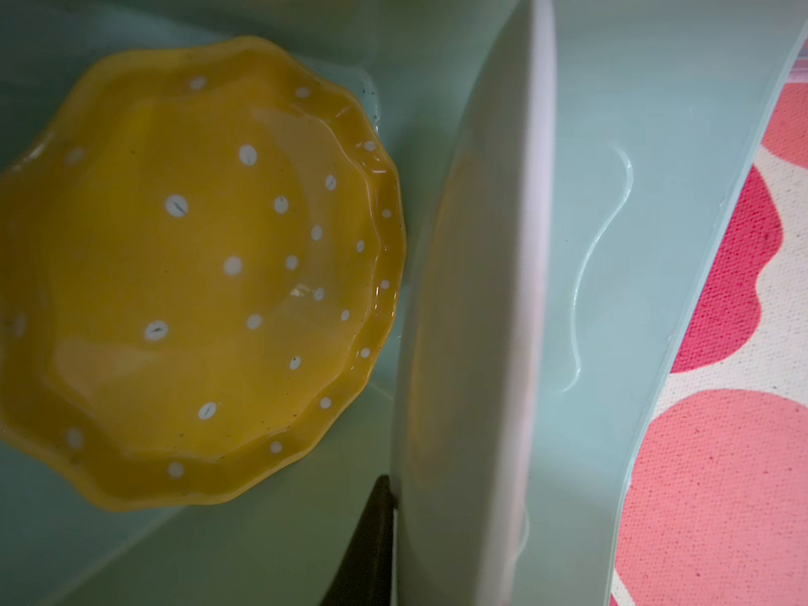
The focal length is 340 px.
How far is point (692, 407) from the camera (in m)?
0.263
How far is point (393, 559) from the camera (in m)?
0.078
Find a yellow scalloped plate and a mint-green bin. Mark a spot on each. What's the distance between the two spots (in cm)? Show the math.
Yellow scalloped plate: pixel (185, 245), depth ≈ 13.6 cm
Mint-green bin: pixel (670, 74), depth ≈ 13.5 cm
Difference in the image plane ≈ 20.5 cm
Depth difference = 13.6 - 13.5 = 0.1 cm
Straight-line distance = sqrt(difference in the image plane^2 + depth difference^2) = sqrt(20.5^2 + 0.1^2) = 20.5 cm
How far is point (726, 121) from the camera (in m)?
0.137
